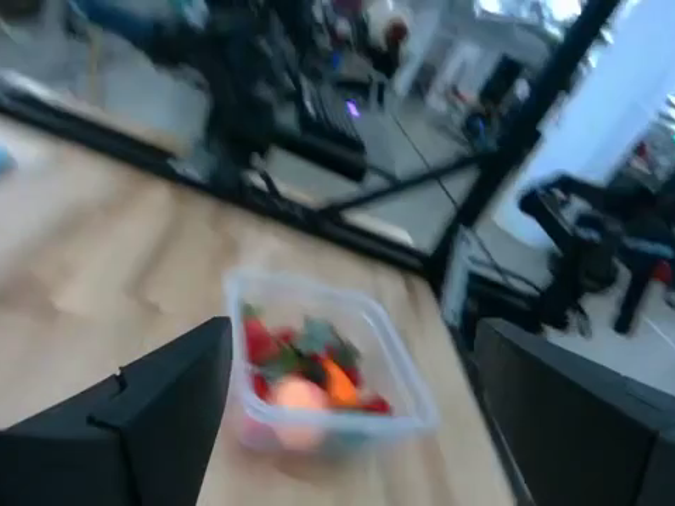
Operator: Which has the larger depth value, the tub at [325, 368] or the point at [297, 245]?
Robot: the point at [297, 245]
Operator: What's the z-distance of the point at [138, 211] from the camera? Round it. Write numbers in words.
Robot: twenty-three inches
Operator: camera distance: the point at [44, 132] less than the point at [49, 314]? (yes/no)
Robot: no
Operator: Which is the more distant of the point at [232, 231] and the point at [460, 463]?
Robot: the point at [232, 231]
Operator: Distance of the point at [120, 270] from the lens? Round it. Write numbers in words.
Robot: nineteen inches
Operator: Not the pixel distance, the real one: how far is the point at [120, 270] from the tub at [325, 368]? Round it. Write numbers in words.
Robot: ten inches
